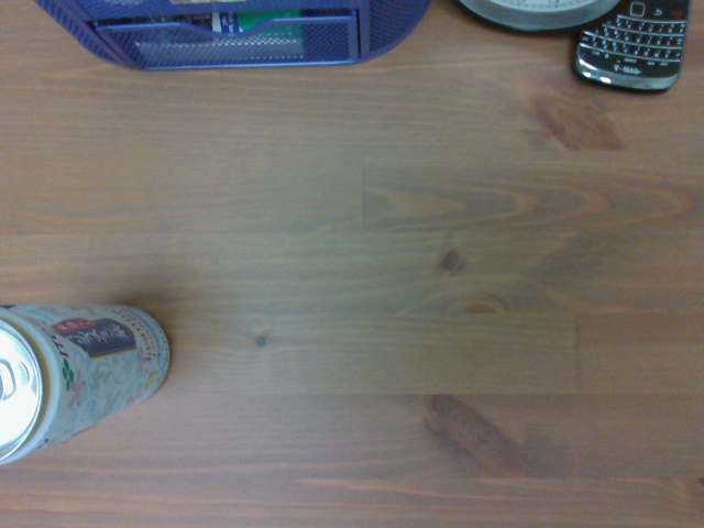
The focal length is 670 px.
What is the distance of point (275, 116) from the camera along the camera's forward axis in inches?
14.96

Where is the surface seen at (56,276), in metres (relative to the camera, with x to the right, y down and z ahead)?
(-0.166, 0.010, 0.376)

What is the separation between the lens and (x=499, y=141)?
37.9 cm

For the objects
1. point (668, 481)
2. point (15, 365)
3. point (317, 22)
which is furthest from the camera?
point (668, 481)

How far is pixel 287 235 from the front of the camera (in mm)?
377

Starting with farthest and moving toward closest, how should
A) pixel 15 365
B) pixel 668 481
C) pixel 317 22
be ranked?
pixel 668 481 → pixel 317 22 → pixel 15 365

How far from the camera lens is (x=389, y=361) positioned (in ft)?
1.227

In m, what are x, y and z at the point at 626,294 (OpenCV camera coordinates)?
(0.152, 0.020, 0.375)

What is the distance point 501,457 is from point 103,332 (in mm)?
220

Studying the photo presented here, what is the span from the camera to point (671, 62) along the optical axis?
0.367 meters

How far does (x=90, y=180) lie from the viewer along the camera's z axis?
0.378 metres

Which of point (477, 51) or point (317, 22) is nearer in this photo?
point (317, 22)

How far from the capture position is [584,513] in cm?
37.0

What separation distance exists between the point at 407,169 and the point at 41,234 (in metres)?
0.209

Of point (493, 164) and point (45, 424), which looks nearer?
point (45, 424)

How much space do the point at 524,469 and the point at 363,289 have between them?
0.436 feet

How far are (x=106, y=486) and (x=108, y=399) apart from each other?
11.1 cm

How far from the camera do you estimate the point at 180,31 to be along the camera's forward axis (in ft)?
1.096

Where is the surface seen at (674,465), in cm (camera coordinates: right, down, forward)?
(17.7, 11.5, 37.1)

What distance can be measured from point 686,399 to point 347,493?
0.195 meters

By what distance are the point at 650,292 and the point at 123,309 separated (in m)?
0.286

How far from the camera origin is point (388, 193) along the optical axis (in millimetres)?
378

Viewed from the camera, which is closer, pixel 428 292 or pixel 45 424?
pixel 45 424
